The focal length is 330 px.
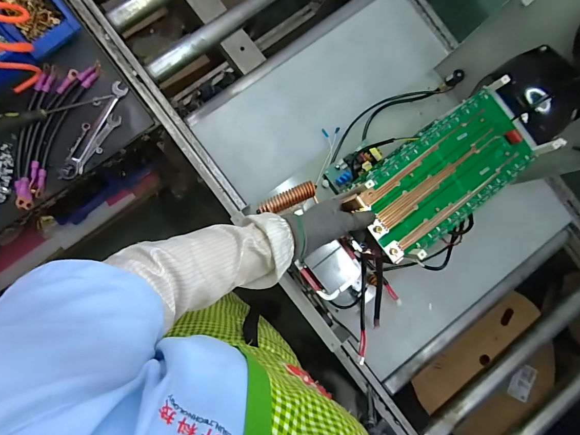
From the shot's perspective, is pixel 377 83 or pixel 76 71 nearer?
pixel 76 71

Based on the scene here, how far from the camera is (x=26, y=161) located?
651 millimetres

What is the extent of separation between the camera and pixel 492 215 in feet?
2.698

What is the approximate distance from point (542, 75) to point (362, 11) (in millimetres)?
412

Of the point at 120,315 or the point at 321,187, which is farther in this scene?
the point at 321,187

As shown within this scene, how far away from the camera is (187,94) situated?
983 mm

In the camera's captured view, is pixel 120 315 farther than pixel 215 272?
No

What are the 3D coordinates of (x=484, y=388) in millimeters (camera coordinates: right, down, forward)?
(455, 401, 805)

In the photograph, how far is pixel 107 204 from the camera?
103.6 centimetres

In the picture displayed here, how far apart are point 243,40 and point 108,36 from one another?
0.391 meters

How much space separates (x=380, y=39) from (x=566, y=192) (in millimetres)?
585

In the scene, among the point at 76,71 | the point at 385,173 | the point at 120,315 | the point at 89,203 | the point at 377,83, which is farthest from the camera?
the point at 89,203

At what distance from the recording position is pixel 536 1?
0.528 metres

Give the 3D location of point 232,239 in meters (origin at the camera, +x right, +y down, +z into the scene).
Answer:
(-0.071, 0.027, 0.405)

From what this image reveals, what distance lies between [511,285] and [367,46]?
65.8 cm

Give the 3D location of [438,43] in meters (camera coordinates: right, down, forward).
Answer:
(0.347, -0.411, 0.800)

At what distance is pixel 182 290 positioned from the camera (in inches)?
13.93

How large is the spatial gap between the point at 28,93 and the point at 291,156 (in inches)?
21.74

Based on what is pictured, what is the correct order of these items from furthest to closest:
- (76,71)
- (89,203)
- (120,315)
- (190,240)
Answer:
(89,203), (76,71), (190,240), (120,315)

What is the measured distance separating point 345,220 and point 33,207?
24.68 inches

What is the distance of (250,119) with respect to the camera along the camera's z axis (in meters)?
0.742

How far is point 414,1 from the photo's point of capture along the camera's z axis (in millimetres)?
807

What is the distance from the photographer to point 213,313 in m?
0.577
